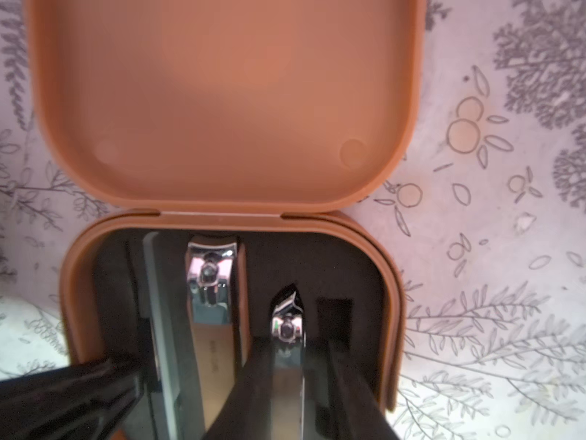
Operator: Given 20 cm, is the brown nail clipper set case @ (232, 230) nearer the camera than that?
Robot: yes
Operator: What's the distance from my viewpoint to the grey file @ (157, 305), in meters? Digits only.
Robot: 0.093
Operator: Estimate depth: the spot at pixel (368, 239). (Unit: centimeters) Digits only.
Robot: 8.3
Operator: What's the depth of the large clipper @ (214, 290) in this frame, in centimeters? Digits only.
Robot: 8.5
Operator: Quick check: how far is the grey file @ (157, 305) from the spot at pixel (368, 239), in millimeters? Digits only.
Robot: 80
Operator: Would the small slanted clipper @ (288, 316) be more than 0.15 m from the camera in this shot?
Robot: no
